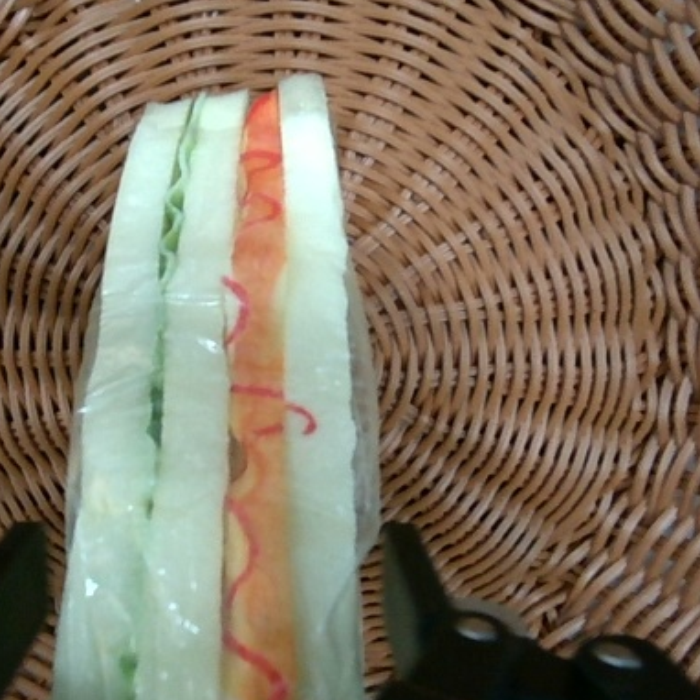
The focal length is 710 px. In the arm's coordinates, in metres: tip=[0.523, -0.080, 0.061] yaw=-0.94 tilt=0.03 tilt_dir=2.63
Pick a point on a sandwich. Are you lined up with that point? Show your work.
Sandwich: at (213, 603)
Where the gripper would land: (219, 546)
Gap right in the image: about 0.004 m
Gap up in the image: about 0.018 m (measured parallel to the ground, though from here the point appears below the landing spot)
Image right, in the arm's axes = (cos(yaw), sin(yaw)) = (cos(-0.94), sin(-0.94)) = (0.590, -0.808)
Image up, in the arm's axes = (-sin(yaw), cos(yaw)) = (0.808, 0.590)
Move = gap right * image right + gap up * image up = 0.004 * (0.590, -0.808) + 0.018 * (0.808, 0.590) = (0.017, 0.007) m
Target = tip + move = (0.523, -0.080) + (0.017, 0.007) = (0.540, -0.073) m
Length of the move = sqrt(0.017^2 + 0.007^2) = 0.018 m
Lined up (within 0.02 m)? 0.018 < 0.02, so yes
